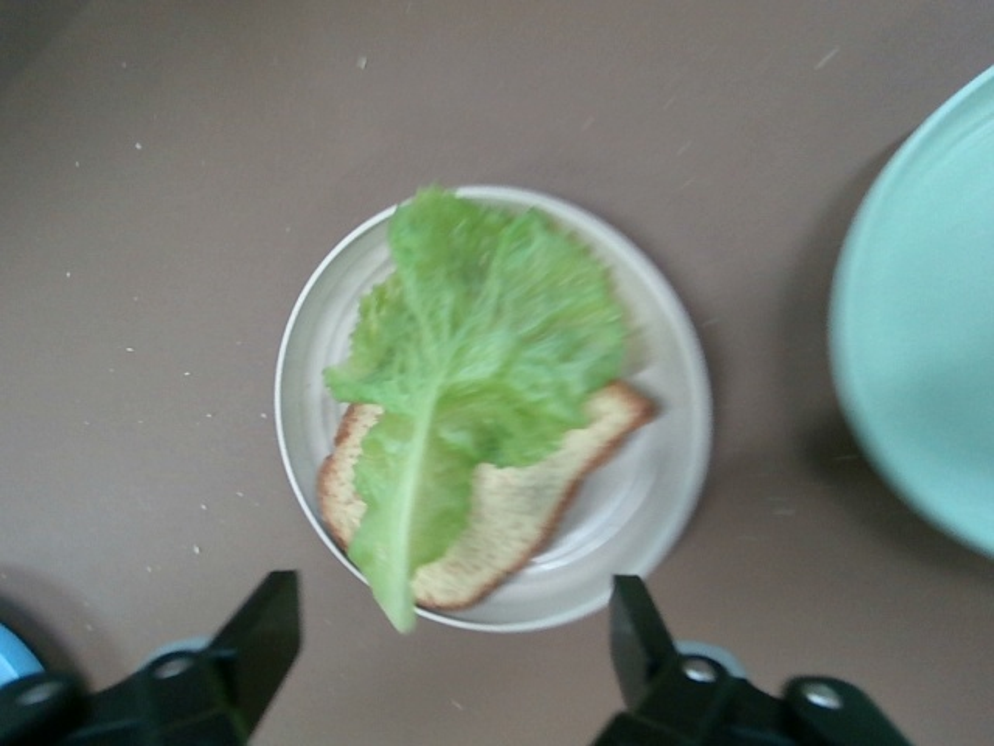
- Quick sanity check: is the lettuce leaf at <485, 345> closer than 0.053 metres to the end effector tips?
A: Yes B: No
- B
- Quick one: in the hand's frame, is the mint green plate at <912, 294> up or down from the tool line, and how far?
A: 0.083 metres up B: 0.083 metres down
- A
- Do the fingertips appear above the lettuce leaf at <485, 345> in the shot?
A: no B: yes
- A
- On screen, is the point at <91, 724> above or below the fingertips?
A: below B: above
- A
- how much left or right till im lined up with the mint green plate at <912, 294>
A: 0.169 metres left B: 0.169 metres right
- B
